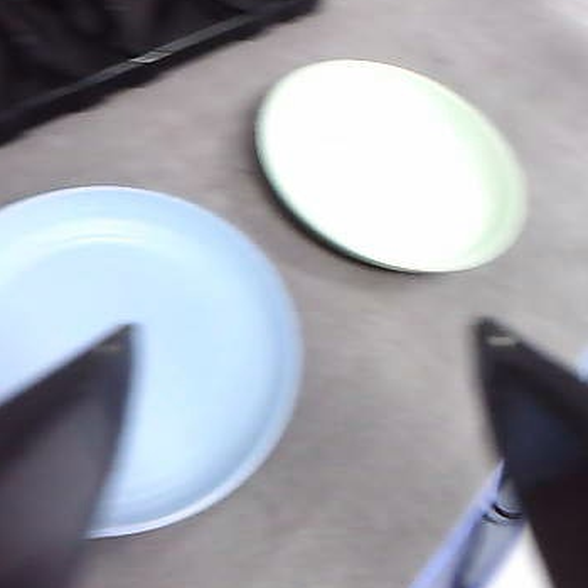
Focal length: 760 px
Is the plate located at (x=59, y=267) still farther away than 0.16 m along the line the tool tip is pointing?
Yes.
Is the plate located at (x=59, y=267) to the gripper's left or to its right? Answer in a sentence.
From the hand's current position, the plate located at (x=59, y=267) is to the left.
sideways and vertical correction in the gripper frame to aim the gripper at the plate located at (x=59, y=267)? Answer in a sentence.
It's 0.141 m left and 0.122 m down in the gripper's frame.
